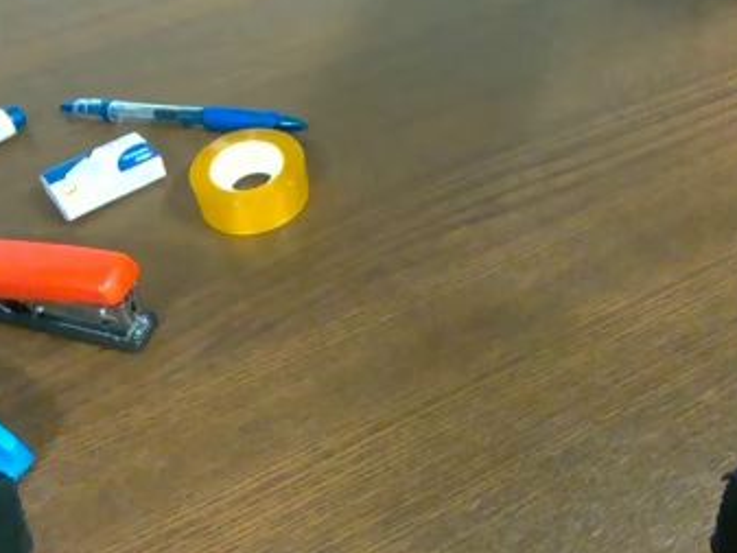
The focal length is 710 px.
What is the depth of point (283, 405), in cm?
26.3
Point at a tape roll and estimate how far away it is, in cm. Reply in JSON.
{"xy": [250, 180], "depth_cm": 32.8}
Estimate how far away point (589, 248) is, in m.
0.307
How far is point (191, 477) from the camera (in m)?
0.245
